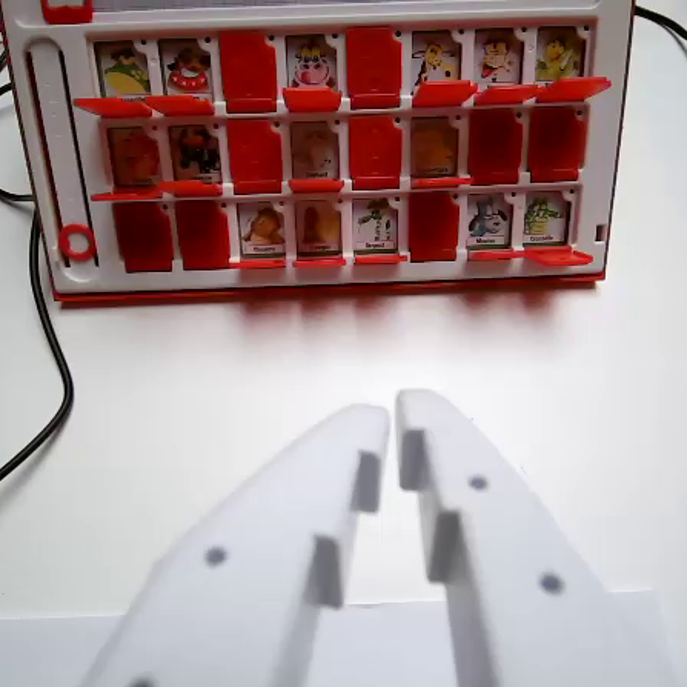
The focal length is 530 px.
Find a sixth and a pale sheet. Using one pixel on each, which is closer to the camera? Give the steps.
Sixth: pixel (432, 226), depth ≈ 29.1 cm
Pale sheet: pixel (8, 675), depth ≈ 21.2 cm
Compare the depths: 21.2 < 29.1
Answer: pale sheet
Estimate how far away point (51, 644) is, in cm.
21.8
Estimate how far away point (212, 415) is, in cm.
26.9
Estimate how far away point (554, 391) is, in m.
0.27
